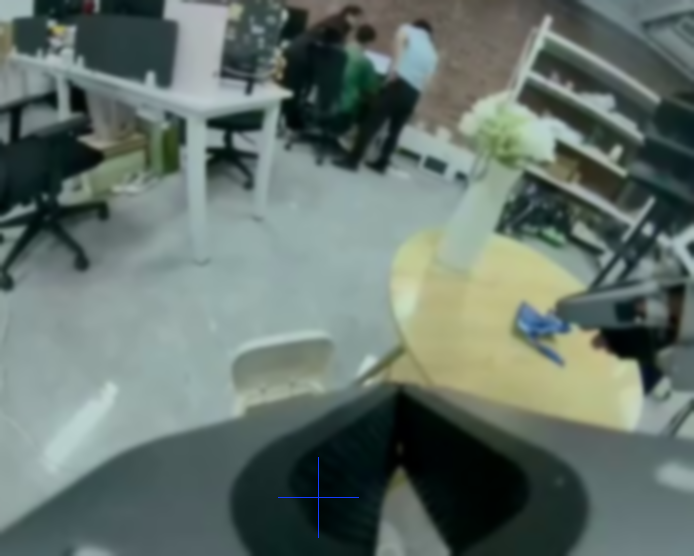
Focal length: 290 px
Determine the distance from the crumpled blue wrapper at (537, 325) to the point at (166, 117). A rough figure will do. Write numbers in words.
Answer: Nine feet.
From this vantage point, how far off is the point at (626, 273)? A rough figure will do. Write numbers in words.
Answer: Five feet.
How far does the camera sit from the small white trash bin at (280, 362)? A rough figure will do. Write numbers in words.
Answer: Two feet.
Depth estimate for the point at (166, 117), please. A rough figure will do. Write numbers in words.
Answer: Seven feet.
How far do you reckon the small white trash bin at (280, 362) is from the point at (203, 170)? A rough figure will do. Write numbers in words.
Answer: Three feet.
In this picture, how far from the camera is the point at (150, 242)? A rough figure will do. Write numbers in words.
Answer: Five feet.
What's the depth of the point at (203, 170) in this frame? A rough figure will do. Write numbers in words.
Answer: Four feet.
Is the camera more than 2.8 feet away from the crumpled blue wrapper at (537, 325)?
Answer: No.
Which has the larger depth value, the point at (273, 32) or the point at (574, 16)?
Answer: The point at (574, 16).
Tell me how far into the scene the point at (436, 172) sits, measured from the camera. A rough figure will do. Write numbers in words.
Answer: Ten feet.
